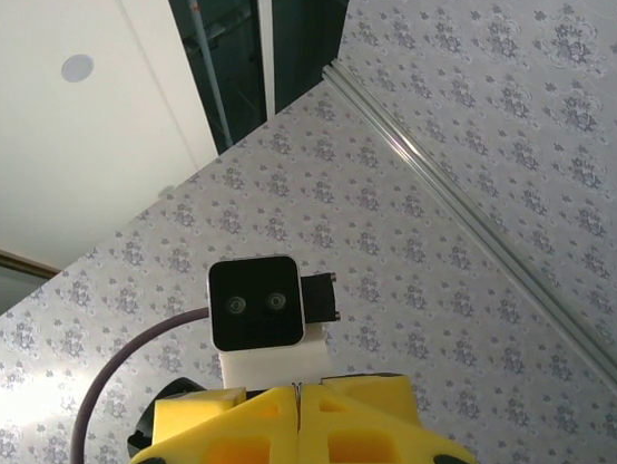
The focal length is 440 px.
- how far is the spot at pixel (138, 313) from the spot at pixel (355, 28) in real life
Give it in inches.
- 24.9 inches
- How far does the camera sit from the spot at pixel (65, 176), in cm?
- 231.2 centimeters
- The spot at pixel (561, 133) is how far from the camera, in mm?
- 570 millimeters
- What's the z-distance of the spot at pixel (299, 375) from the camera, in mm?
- 187 millimeters
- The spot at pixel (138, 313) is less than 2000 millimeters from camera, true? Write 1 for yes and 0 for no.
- 1
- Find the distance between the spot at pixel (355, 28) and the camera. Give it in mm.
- 773 millimeters
